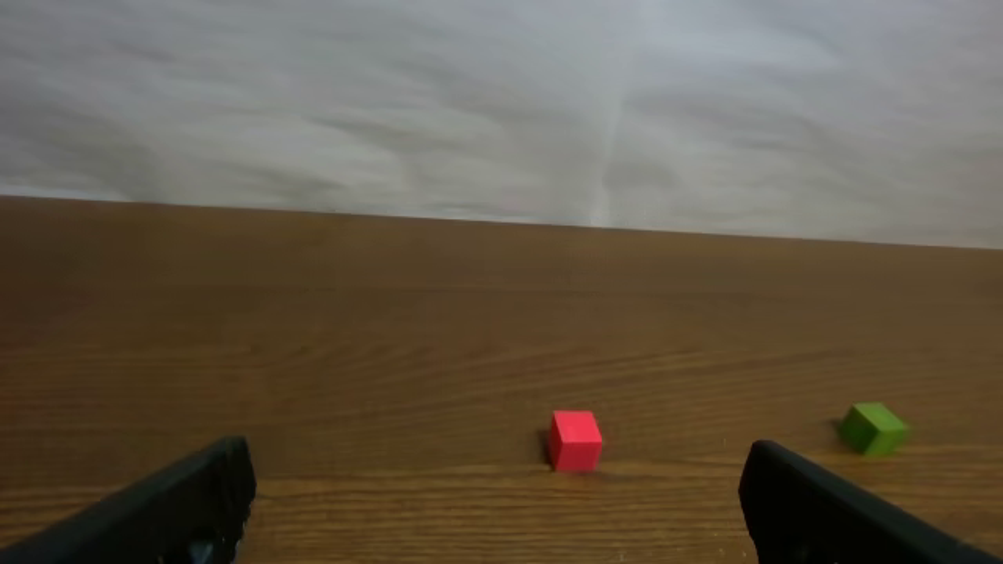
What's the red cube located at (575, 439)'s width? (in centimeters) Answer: A gripper closing on the red cube located at (575, 439) needs an opening of about 3.1 centimeters.
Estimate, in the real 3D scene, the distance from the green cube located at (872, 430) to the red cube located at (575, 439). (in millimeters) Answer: The distance from the green cube located at (872, 430) to the red cube located at (575, 439) is 224 millimeters.
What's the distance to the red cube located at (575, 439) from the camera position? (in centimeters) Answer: The red cube located at (575, 439) appears at a camera distance of 31.4 centimeters.
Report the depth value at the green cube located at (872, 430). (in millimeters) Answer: From where the picture was taken, the green cube located at (872, 430) is about 359 millimeters away.
